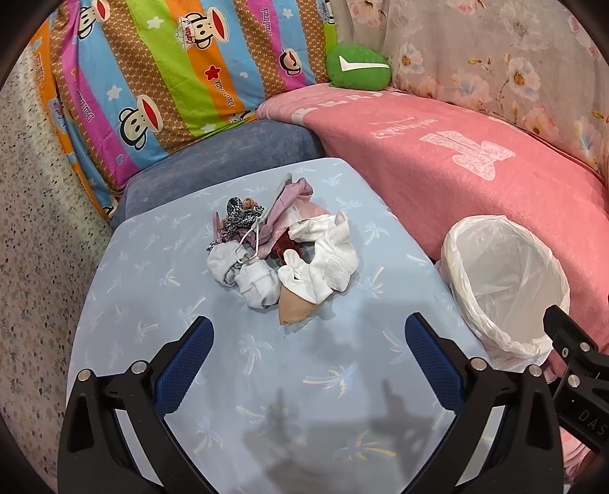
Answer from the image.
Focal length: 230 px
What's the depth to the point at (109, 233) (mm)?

679 mm

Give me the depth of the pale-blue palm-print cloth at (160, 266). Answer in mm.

364 mm

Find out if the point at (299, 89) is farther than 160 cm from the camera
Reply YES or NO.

NO

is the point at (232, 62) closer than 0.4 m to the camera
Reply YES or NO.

NO

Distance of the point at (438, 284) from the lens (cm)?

27.0 cm

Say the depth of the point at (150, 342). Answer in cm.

25.9 cm

